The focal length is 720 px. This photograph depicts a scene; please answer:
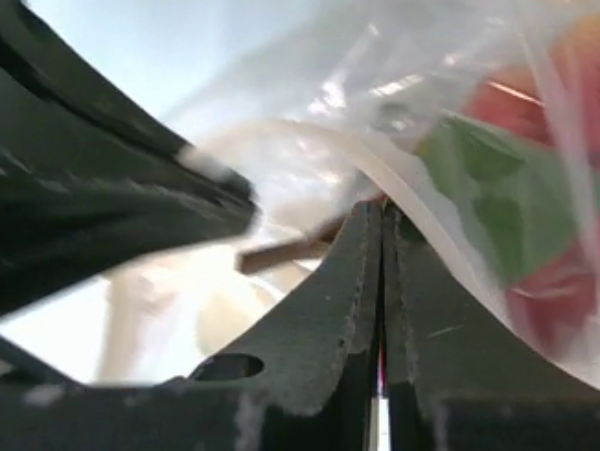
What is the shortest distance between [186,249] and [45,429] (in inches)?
5.73

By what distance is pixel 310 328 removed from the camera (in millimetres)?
83

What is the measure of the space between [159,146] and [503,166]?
120mm

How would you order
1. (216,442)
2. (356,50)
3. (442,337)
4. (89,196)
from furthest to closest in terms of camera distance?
(356,50) → (89,196) → (442,337) → (216,442)

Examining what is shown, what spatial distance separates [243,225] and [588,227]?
4.70 inches

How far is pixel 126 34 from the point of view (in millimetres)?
360

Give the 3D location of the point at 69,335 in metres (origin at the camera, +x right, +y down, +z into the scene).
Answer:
(-0.130, 0.060, 0.418)

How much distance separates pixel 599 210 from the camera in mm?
231

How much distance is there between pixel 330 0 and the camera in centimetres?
30.5

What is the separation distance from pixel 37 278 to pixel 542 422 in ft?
0.474

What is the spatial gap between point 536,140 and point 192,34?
18.1 cm

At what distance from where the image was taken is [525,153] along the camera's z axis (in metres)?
0.235

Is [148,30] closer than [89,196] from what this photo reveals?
No

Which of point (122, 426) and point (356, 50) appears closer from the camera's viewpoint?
point (122, 426)

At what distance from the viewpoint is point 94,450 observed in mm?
36

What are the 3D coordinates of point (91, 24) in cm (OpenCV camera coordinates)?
(-10.6, -10.5, 36.8)

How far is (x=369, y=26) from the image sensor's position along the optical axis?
295mm

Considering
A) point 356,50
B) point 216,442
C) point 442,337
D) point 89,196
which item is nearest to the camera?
point 216,442

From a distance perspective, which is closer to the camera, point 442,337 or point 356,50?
point 442,337

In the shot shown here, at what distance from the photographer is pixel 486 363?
7.0 centimetres

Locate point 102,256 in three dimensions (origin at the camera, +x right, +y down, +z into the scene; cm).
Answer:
(-4.4, 0.6, 16.5)

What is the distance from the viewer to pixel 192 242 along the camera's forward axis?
7.09 inches

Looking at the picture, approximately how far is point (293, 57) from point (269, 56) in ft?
0.042
